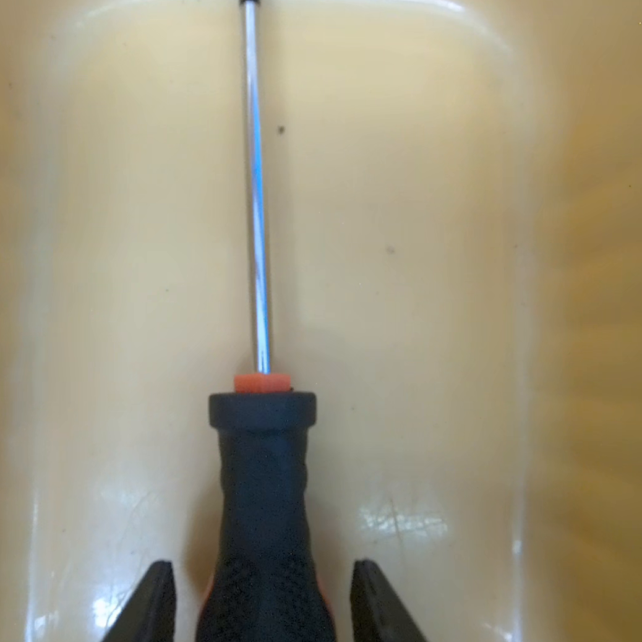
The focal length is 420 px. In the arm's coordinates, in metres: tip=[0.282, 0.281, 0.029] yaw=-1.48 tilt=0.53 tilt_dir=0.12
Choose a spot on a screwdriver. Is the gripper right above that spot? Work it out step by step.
Screwdriver: at (267, 626)
Spot straight below the gripper: (270, 584)
Error right in the picture ≈ 0.000 m
Error up in the picture ≈ -0.003 m
Picture right, in the arm's axes = (cos(yaw), sin(yaw)) = (cos(-1.48), sin(-1.48)) = (0.091, -0.996)
Picture up, in the arm's axes = (-sin(yaw), cos(yaw)) = (0.996, 0.091)
Move = error right · picture right + error up · picture up = 0.000 · (0.091, -0.996) + (-0.003) · (0.996, 0.091) = (-0.003, 0.000) m
Goal = tip + move = (0.282, 0.281) + (-0.003, 0.000) = (0.279, 0.281) m
Distance to move = √((-0.003)² + 0.000²) = 0.003 m
Lined up (within 0.02 m)? 0.003 < 0.02, so yes
